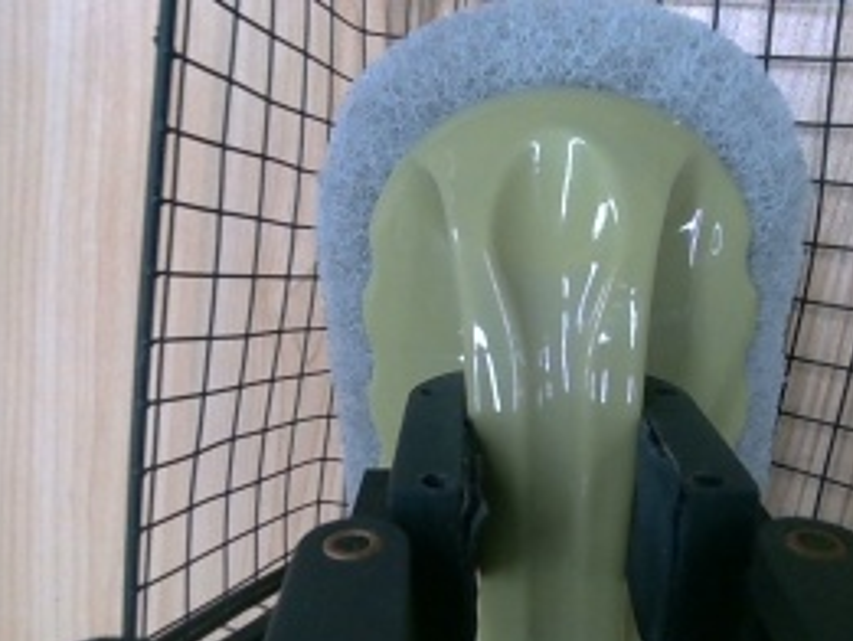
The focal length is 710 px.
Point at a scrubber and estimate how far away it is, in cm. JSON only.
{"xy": [563, 178], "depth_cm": 8.9}
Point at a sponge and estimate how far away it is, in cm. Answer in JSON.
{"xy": [616, 47], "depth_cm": 10.3}
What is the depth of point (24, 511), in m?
0.275
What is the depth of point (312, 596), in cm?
6.5
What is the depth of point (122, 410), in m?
0.248
